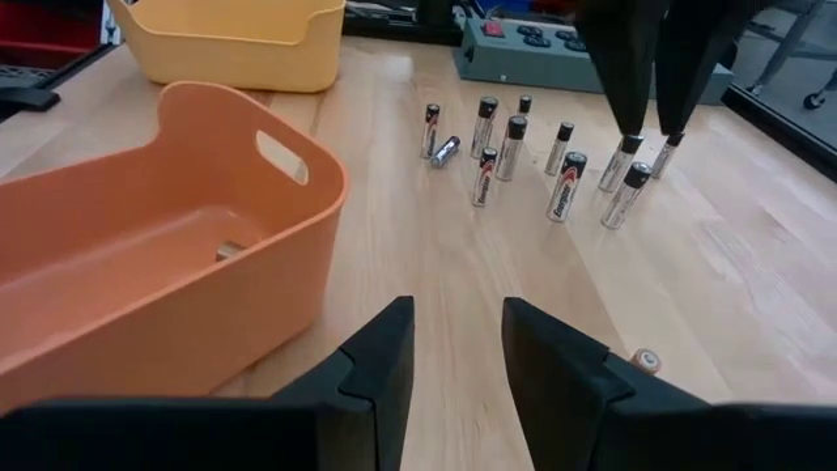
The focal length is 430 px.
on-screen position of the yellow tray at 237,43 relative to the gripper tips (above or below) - above
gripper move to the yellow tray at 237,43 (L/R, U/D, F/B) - left by 171 millimetres, up by 85 millimetres and forward by 307 millimetres
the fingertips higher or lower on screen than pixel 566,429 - higher
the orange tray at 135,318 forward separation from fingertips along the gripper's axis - 6 millimetres
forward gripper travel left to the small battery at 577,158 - 183 millimetres
